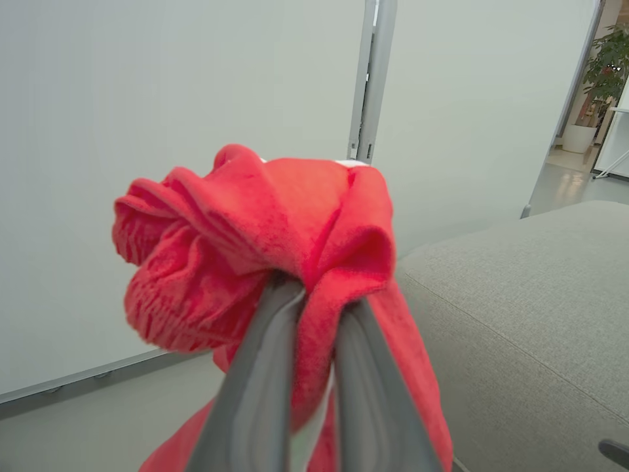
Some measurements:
depth reading for the large grey woven couch near (x=572, y=295) (cm): 48.9
depth order pixel (x=610, y=403) vs pixel (x=297, y=101) - farther: pixel (x=297, y=101)
nearest pick (pixel (x=616, y=217), pixel (x=76, y=226)): pixel (x=76, y=226)
more distant of pixel (x=586, y=363) / pixel (x=484, y=204): pixel (x=484, y=204)
